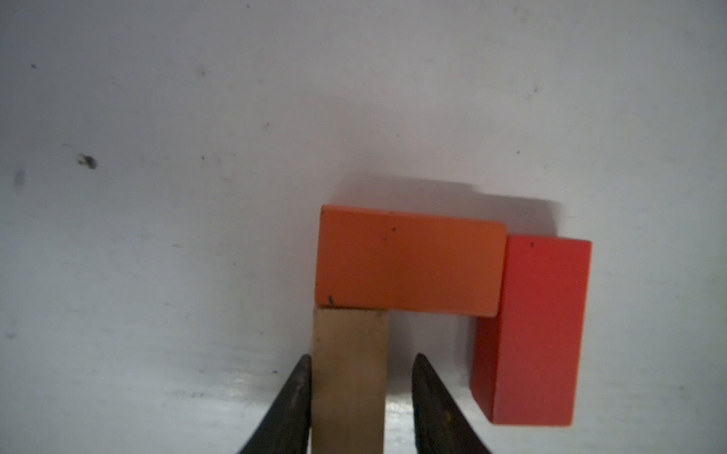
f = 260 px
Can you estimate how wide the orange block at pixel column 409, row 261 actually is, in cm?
approximately 2.8 cm
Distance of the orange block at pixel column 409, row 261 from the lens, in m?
approximately 0.078 m
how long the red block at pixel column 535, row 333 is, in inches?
approximately 2.3 in
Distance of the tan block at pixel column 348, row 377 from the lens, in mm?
approximately 81 mm
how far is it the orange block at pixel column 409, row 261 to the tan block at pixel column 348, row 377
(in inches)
approximately 1.6 in
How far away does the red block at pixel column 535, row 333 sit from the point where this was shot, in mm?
approximately 81 mm
